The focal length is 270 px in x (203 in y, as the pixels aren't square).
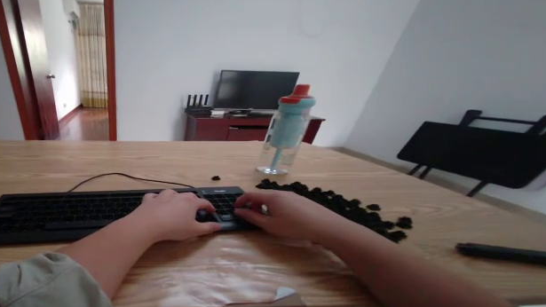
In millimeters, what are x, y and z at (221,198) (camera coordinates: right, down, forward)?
(-77, 98, 474)

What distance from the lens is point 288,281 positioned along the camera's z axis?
324mm

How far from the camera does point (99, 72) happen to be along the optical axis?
5.53 m

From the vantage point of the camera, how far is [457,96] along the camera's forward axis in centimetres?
274.9

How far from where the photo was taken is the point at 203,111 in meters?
2.57

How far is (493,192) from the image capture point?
8.727ft

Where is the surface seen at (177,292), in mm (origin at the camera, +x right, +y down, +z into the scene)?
(-85, 187, 250)

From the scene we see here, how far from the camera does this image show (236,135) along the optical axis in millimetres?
2618

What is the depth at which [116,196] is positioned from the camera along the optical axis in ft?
1.30

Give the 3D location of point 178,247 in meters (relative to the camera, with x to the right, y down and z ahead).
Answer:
(-0.109, 0.158, 0.328)

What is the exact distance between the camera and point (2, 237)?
0.765 feet

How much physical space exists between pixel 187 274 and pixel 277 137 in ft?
1.53

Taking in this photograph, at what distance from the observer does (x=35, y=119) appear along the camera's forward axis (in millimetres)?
2166
